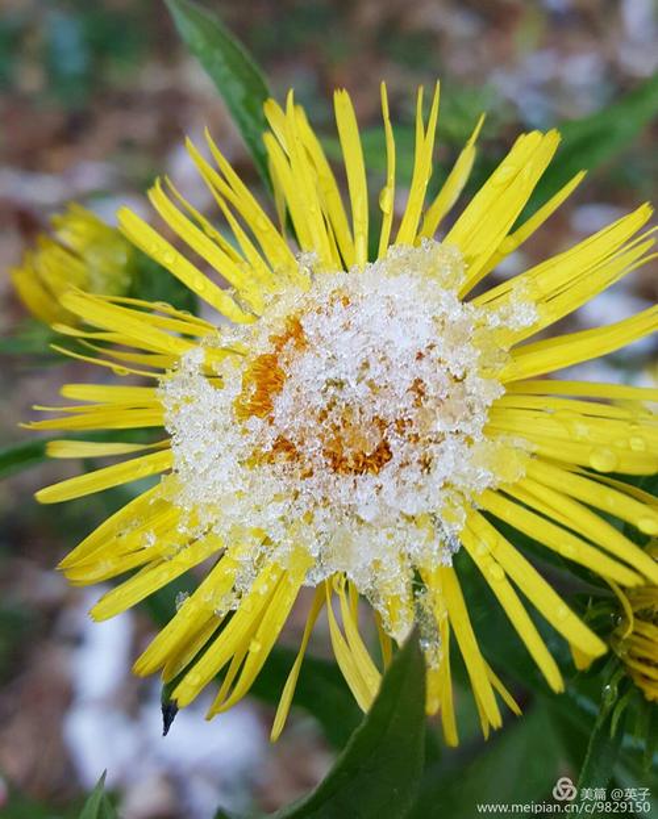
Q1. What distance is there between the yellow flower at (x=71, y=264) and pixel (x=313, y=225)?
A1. around 2.4 cm

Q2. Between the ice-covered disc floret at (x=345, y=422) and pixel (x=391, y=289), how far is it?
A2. around 0.9 cm

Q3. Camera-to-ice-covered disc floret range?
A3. around 8.4 cm

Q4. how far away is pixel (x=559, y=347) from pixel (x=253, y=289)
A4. around 2.1 cm

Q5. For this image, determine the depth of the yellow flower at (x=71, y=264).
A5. around 10.3 cm

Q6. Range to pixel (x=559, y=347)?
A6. around 8.1 cm

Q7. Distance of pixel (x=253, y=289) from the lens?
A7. around 8.9 cm

